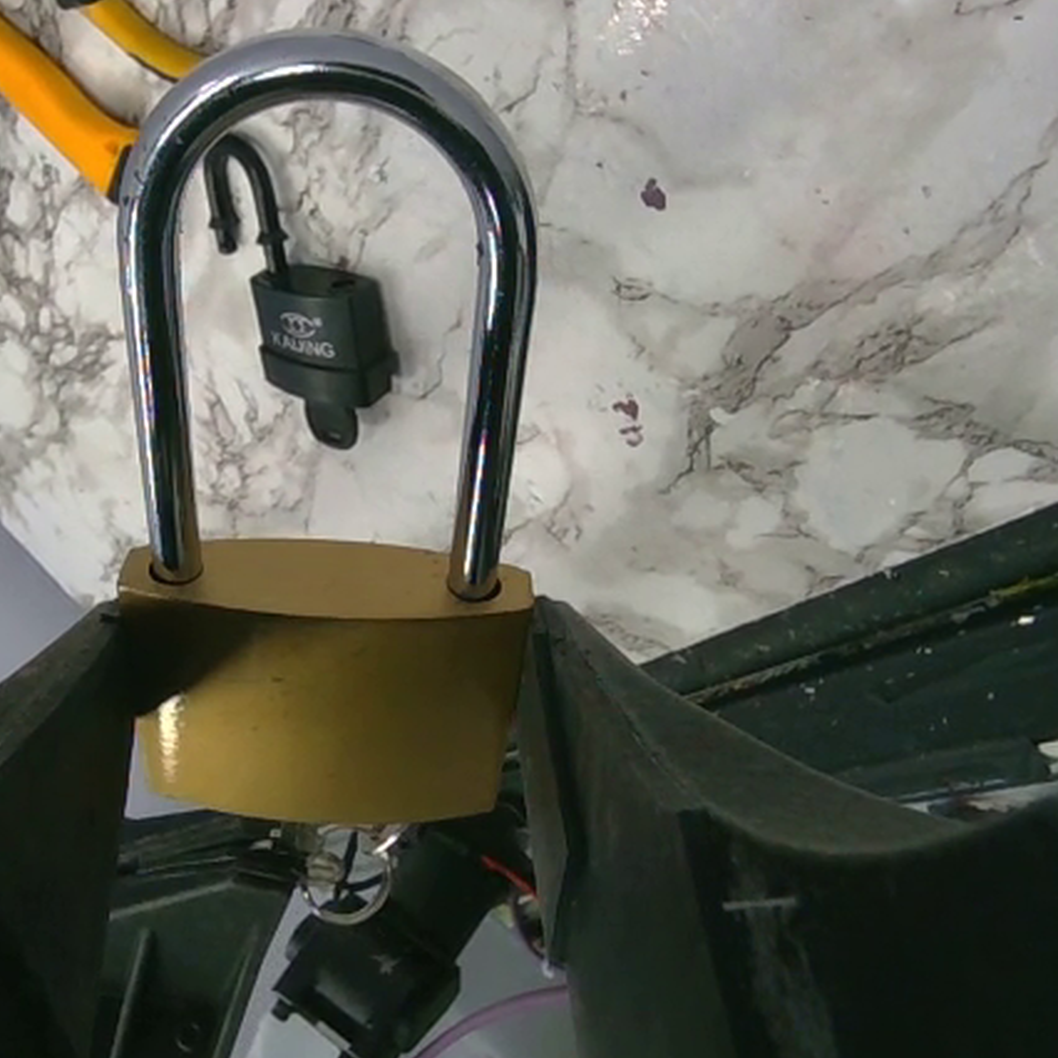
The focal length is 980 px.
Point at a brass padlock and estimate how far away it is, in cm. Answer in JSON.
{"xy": [336, 679], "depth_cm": 13.4}
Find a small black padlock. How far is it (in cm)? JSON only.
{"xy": [331, 356], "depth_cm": 38.2}
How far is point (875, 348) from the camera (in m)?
0.273
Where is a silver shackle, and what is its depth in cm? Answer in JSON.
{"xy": [296, 65], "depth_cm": 9.2}
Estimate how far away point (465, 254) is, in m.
0.344
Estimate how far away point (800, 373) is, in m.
0.292
